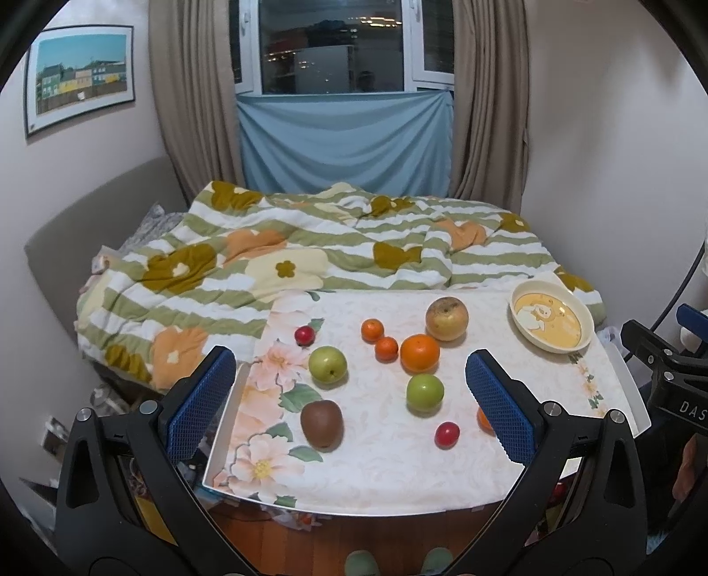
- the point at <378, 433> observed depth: 308mm
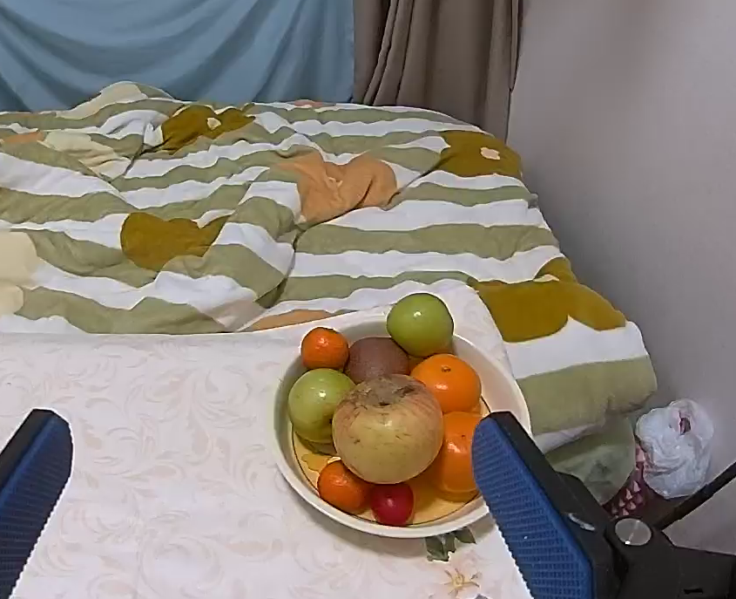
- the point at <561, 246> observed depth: 1220mm
